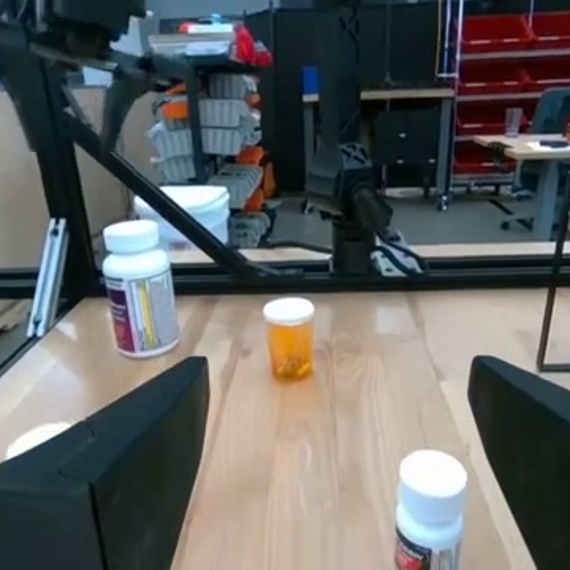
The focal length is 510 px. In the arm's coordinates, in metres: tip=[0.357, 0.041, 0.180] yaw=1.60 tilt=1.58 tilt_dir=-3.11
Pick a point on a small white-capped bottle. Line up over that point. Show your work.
Small white-capped bottle: at (429, 505)
Spot straight below the gripper: below the image
Error right in the image ≈ 0.049 m
Error up in the image ≈ 0.100 m
Image right, in the arm's axes = (cos(yaw), sin(yaw)) = (cos(1.60), sin(1.60)) = (-0.029, 1.000)
Image up, in the arm's axes = (-sin(yaw), cos(yaw)) = (-1.000, -0.029)
Move = error right × image right + error up × image up = 0.049 × (-0.029, 1.000) + 0.100 × (-1.000, -0.029) = (-0.101, 0.046) m
Target = tip + move = (0.357, 0.041) + (-0.101, 0.046) = (0.256, 0.087) m
Distance to move = √((-0.101)² + 0.046²) = 0.111 m
Lined up before moving (within 0.02 m)? 0.111 ≥ 0.02, so no
